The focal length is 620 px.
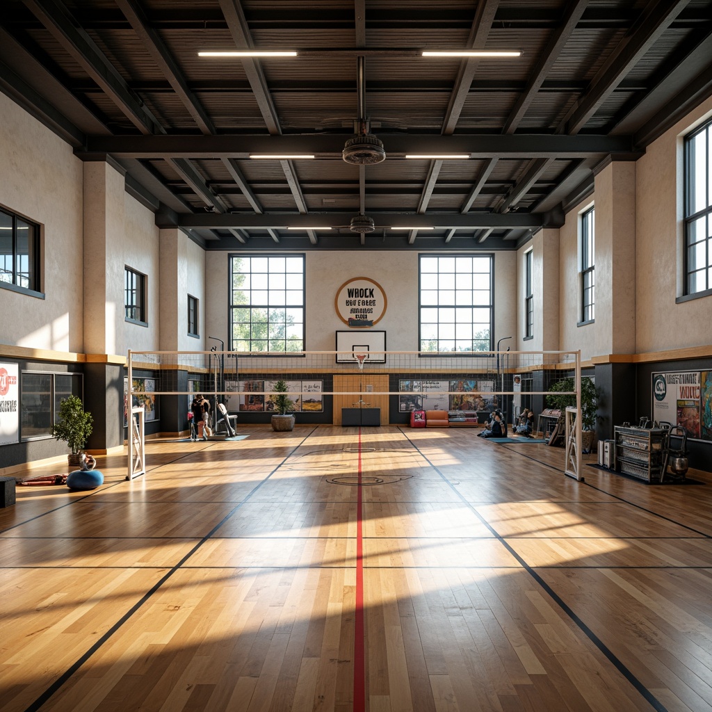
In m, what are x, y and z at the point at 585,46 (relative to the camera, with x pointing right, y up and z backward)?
(3.65, 4.92, -9.82)

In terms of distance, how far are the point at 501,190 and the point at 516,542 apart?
42.6 ft

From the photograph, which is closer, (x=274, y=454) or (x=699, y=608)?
(x=699, y=608)

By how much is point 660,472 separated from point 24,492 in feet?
33.1

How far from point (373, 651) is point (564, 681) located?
3.56 ft

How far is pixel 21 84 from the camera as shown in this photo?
34.0 ft

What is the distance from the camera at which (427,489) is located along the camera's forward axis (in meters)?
9.43

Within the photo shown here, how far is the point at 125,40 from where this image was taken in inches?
377

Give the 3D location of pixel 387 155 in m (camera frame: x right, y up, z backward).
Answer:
(0.66, 4.17, -12.80)

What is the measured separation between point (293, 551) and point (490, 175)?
42.0 feet

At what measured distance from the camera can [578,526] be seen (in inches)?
277

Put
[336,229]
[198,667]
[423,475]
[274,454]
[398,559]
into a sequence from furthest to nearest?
[336,229] → [274,454] → [423,475] → [398,559] → [198,667]

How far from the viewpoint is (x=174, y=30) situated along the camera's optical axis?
9.22m

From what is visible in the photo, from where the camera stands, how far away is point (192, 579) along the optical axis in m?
5.11

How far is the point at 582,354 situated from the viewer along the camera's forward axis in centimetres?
1675

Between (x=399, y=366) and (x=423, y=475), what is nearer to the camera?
(x=423, y=475)

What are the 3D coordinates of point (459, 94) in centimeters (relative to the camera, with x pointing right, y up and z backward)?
(181, 460, -1083)

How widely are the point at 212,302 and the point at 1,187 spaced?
12702 millimetres

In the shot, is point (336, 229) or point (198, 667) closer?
point (198, 667)

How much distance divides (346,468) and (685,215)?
7793 mm

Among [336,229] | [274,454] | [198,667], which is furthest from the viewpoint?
[336,229]

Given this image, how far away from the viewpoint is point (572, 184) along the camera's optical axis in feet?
53.4

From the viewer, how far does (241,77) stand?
10.8 metres
